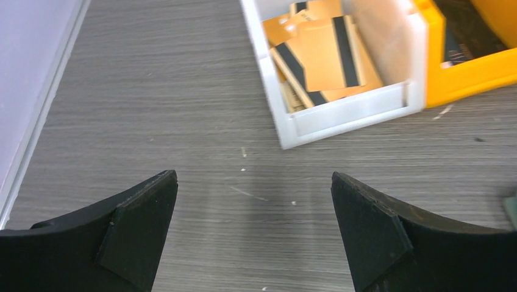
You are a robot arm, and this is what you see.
Operator: How far is the white bin at (392, 27) displaced sideways from the gripper fingers?
Robot: 11.0 centimeters right
Operator: how much further forward from the gripper tips to the white bin at (392, 27)
Robot: 12.3 centimeters
